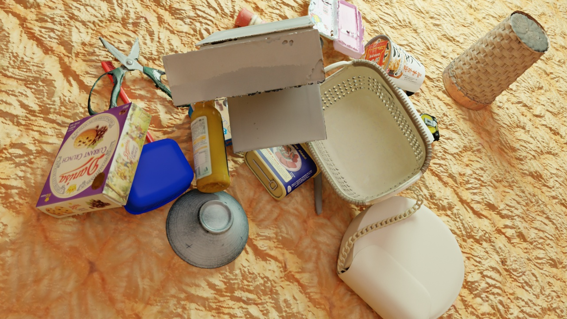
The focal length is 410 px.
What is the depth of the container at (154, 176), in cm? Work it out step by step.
Opposite edges: (170, 138), (146, 212)
Physical size ≈ 12.1 cm
Size in the image = √((170 − 146)² + (212 − 138)²) = 78 px
Distance = focal length × physical size ÷ size in the image = 410 × 12.1 ÷ 78 = 63.6 cm
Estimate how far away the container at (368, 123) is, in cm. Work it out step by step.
Opposite edges: (366, 60), (366, 205)
Physical size ≈ 26.2 cm
Size in the image = 205 − 60 = 145 px
Distance = focal length × physical size ÷ size in the image = 410 × 26.2 ÷ 145 = 74.1 cm
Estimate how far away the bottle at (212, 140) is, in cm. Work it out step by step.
Opposite edges: (202, 101), (214, 192)
Physical size ≈ 15.2 cm
Size in the image = √((214 − 202)² + (192 − 101)²) = 92 px
Distance = focal length × physical size ÷ size in the image = 410 × 15.2 ÷ 92 = 67.7 cm
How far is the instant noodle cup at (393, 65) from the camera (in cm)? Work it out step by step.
Opposite edges: (368, 41), (421, 84)
Physical size ≈ 15.7 cm
Size in the image = √((421 − 368)² + (84 − 41)²) = 68 px
Distance = focal length × physical size ÷ size in the image = 410 × 15.7 ÷ 68 = 94.7 cm
